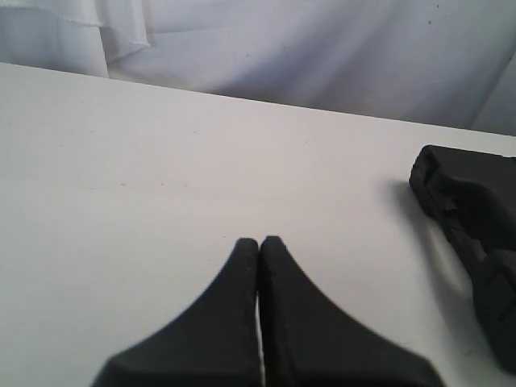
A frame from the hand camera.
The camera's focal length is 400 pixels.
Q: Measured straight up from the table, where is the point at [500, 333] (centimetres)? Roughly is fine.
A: around 2cm
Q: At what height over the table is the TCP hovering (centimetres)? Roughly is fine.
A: around 18cm
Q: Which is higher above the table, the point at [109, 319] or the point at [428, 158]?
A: the point at [428, 158]
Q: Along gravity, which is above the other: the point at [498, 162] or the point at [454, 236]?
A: the point at [498, 162]
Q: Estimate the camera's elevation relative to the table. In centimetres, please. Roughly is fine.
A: around 27cm
